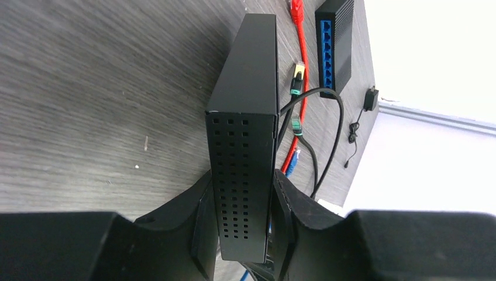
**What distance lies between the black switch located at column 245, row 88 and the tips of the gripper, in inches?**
2.4in.

